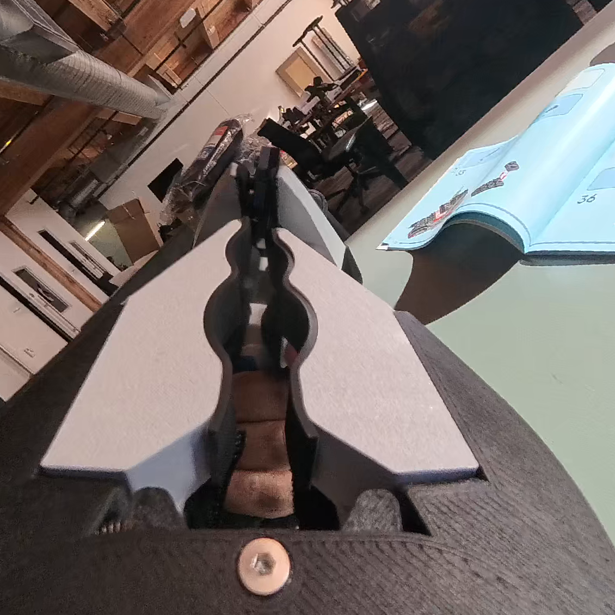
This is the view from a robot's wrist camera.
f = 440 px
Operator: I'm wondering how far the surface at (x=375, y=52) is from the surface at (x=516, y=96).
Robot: 102.0 cm.
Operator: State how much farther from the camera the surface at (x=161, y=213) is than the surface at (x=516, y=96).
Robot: 141.9 cm.
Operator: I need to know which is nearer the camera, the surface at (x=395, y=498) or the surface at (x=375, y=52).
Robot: The surface at (x=395, y=498).
